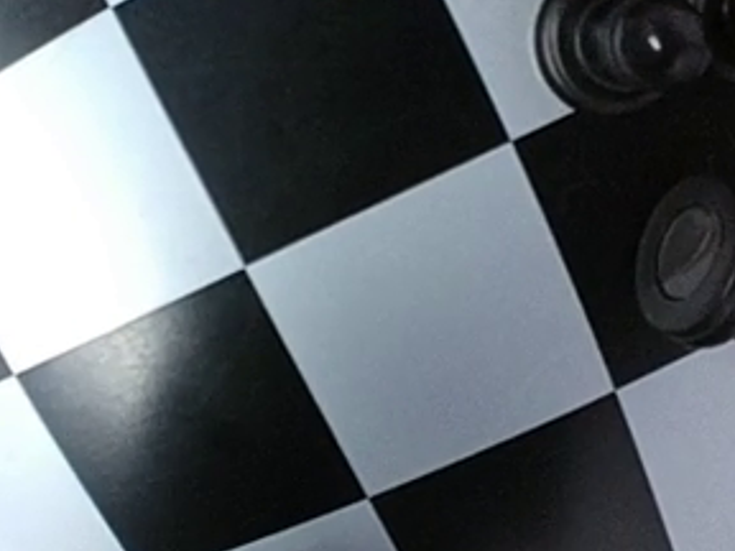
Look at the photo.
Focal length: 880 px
Prompt: Seen from the camera, which is farther off, the point at <404, 110> or the point at <654, 6>?
Response: point at <404, 110>

Prompt: I'd like the distance from the camera to the point at <708, 544>. Report lengths in inches. No need to be exact. Number only.
Response: 4

Prompt: Depth of the point at <720, 172> from the viewer, in inches? No need to be exact. Number only.
Response: 4

Prompt: Range to the point at <302, 39>, in inches? No need to be exact. Number only.
Response: 3

Prompt: what depth is the point at <167, 233> at
Report lengths in inches. No need to be exact. Number only.
Response: 4

